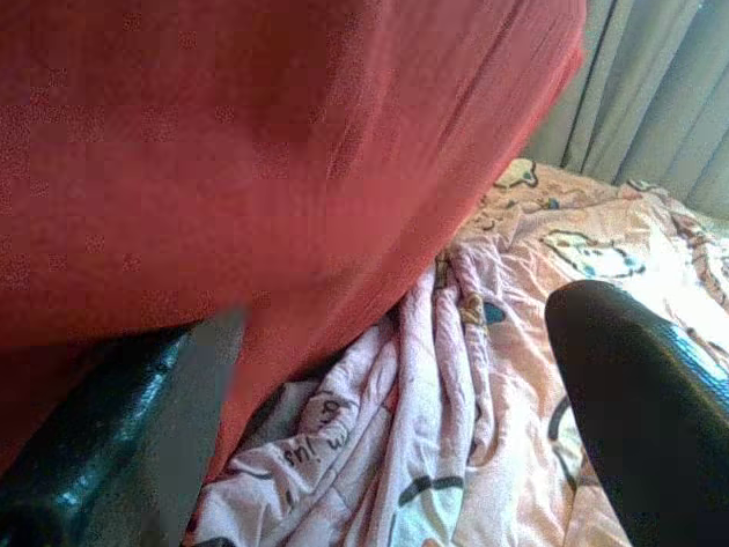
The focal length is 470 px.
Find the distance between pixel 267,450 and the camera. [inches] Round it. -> Roughly 14 in from the viewpoint.
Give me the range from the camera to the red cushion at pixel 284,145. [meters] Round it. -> It's about 0.07 m away.
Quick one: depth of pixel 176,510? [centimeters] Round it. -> 7 cm or so.
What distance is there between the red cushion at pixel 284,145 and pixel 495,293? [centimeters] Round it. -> Straight line: 69 cm.
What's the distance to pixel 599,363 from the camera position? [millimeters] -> The depth is 83 mm.
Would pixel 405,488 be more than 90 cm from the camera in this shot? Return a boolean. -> false
